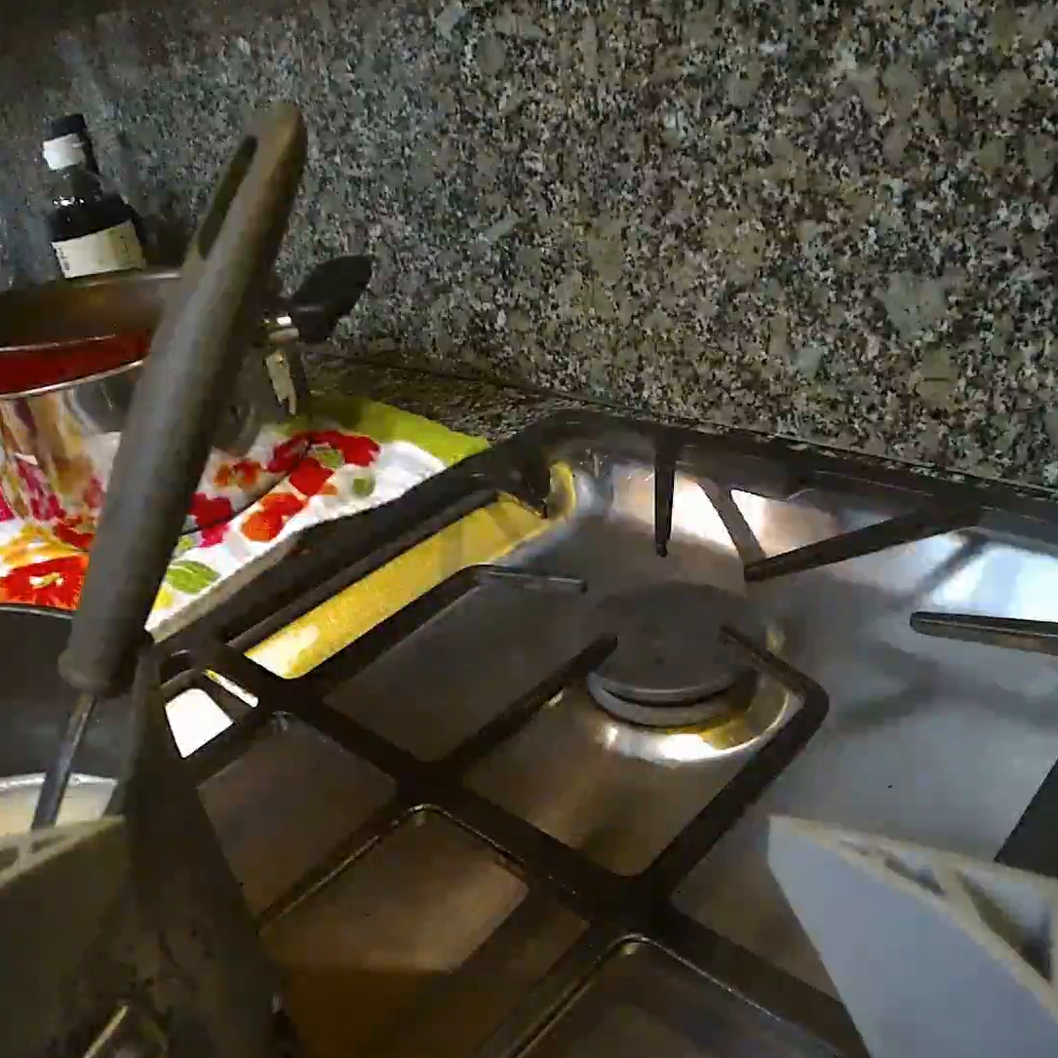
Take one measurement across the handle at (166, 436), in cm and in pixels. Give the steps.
Real size ~ 12.3 cm
Edges: (75, 687), (288, 105)
Apparent size = sqrt((288 - 75)**2 + (687 - 105)**2) = 620 px
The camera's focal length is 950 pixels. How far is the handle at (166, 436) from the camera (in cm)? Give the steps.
Depth = focal length * real size / apparent size = 950 * 12.3 / 620 = 18.8 cm
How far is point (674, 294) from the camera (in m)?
0.491
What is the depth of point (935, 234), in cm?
38.0
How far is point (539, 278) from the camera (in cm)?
55.4
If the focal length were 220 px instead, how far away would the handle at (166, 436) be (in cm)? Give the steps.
Depth = focal length * real size / apparent size = 220 * 12.3 / 620 = 4.4 cm
